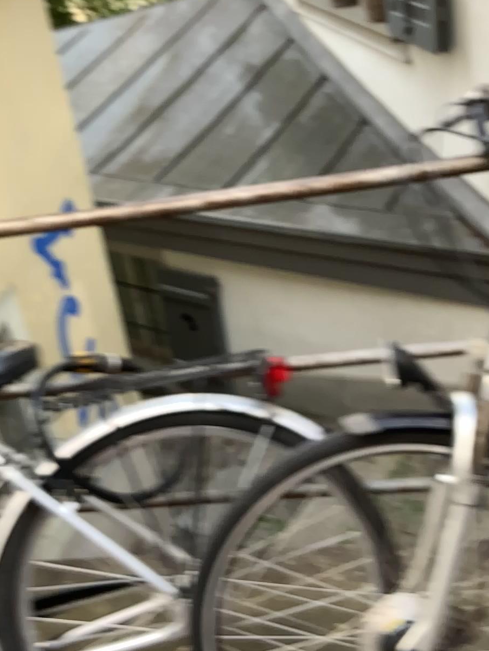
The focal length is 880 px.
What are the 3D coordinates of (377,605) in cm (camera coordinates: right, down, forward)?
(23, 48, 152)

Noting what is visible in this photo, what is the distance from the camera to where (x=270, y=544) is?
202 cm

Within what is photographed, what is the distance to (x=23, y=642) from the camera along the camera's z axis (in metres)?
1.57

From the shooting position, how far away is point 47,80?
390 cm

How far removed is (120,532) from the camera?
163cm

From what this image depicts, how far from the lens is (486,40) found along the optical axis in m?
4.15

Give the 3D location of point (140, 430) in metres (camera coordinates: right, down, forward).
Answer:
(-0.17, 0.18, 1.49)

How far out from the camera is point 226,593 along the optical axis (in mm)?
1804

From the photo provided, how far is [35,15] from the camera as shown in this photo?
377 centimetres

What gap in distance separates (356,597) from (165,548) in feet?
1.20

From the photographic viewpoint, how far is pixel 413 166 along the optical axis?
1284mm

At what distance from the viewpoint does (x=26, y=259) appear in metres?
3.70

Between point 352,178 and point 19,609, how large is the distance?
946 mm

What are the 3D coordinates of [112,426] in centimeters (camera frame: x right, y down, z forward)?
(-22, 17, 149)
